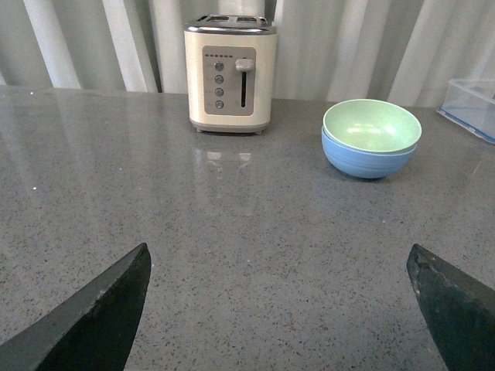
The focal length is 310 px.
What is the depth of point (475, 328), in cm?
7.5
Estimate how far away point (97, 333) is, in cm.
7.0
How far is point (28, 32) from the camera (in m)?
0.744
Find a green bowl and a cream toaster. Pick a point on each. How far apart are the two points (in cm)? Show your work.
Green bowl: pixel (370, 125), depth ≈ 49.4 cm
Cream toaster: pixel (229, 48), depth ≈ 47.6 cm
Difference across the image ≈ 25.3 cm
Depth difference = 49.4 − 47.6 = 1.8 cm
Total distance = √(difference across the image² + depth difference²) = √(25.3² + 1.8²) = 25.4 cm
